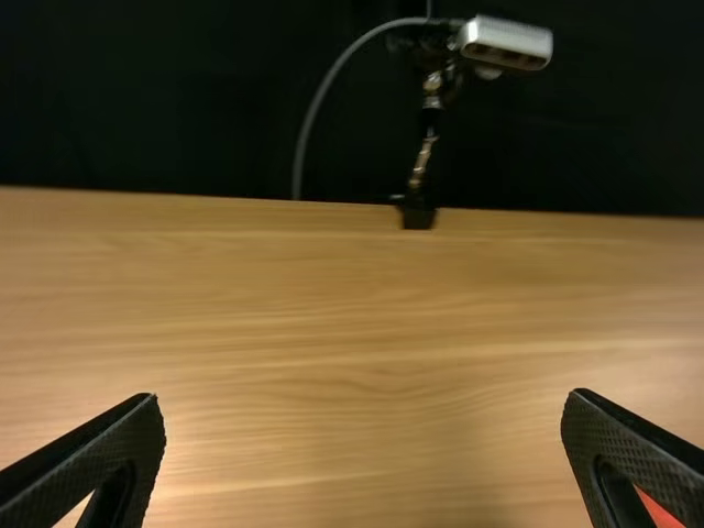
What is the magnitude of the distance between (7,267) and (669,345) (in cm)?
75.5

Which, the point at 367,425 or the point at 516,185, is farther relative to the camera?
the point at 516,185

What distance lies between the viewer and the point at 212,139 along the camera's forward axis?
60.0cm

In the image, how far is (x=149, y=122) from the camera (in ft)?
1.863

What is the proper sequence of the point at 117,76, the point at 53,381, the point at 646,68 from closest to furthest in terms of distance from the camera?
the point at 53,381, the point at 117,76, the point at 646,68

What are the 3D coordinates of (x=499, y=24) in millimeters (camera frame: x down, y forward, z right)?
(-206, 370, 125)

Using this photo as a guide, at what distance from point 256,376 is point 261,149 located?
1.156 ft

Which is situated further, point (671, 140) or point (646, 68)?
point (671, 140)

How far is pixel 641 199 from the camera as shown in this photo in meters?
0.822

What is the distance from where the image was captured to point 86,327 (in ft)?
1.329

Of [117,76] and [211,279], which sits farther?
[117,76]

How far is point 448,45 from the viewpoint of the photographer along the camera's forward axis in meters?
0.396

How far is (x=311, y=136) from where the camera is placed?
62.1 centimetres

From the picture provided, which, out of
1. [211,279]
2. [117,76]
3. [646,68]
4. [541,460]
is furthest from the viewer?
[646,68]

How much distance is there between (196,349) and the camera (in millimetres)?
411

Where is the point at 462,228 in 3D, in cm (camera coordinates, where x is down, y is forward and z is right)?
(-4.7, 60.5, 15.0)

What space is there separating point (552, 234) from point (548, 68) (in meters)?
0.236

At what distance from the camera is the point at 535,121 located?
2.184 ft

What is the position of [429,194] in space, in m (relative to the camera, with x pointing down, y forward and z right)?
(-0.093, 0.591, 0.101)

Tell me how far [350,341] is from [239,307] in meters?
0.122

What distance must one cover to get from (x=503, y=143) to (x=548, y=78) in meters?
0.113

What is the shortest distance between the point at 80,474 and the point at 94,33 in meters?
0.568

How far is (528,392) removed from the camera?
0.447 m
